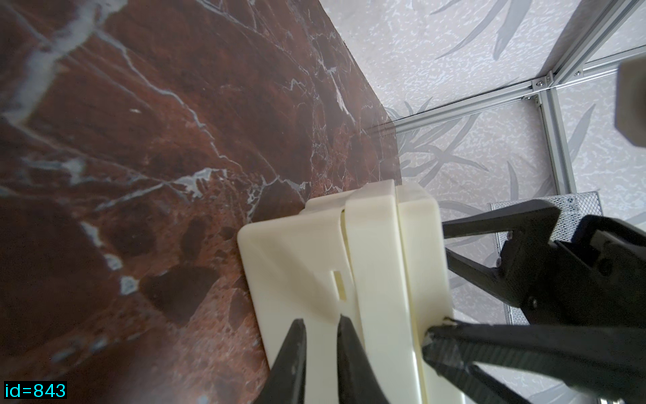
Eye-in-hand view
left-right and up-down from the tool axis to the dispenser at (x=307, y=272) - 0.007 m to the left and 0.011 m up
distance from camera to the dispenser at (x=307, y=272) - 0.107 m
